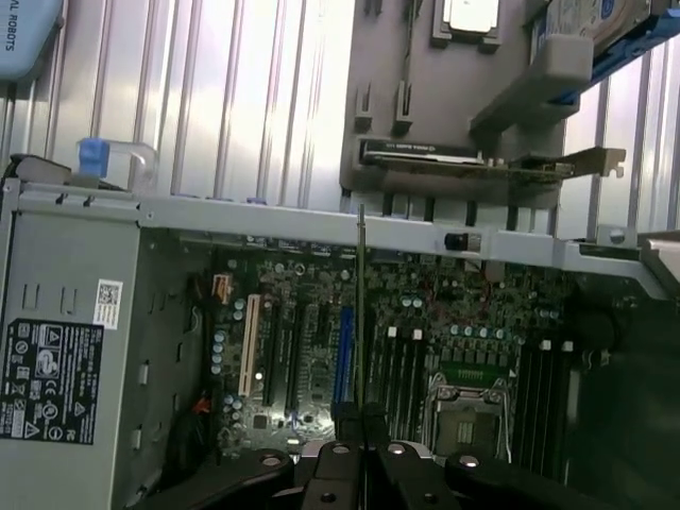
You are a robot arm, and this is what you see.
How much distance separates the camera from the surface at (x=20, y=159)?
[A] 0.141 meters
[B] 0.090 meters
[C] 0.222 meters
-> C
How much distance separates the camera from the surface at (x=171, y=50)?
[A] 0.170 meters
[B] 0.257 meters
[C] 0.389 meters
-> C
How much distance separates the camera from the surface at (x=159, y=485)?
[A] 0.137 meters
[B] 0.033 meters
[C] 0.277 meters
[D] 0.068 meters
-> C
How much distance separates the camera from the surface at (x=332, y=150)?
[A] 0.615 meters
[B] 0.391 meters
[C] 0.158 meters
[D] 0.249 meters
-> B
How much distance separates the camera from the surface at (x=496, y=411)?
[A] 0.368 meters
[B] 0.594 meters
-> A
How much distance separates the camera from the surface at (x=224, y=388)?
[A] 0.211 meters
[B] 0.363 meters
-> B
